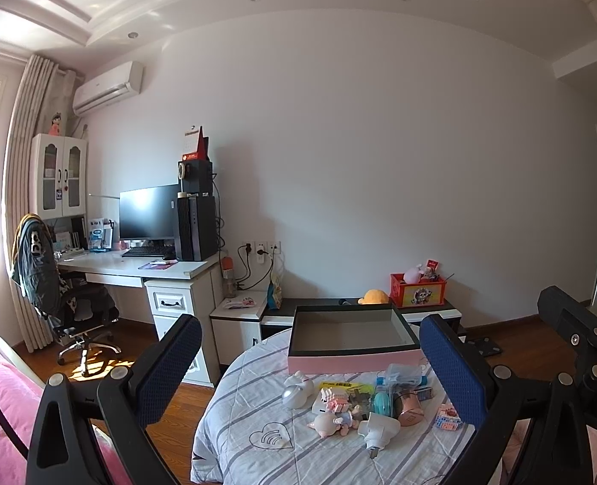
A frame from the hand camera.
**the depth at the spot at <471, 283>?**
The spot at <471, 283> lies at roughly 163.4 cm from the camera.

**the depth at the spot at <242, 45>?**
The spot at <242, 45> lies at roughly 153.2 cm from the camera.

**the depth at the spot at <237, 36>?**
The spot at <237, 36> lies at roughly 152.0 cm from the camera.

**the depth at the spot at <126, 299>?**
The spot at <126, 299> lies at roughly 191.5 cm from the camera.

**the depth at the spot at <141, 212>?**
The spot at <141, 212> lies at roughly 158.7 cm from the camera.

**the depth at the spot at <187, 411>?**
The spot at <187, 411> lies at roughly 110.2 cm from the camera.

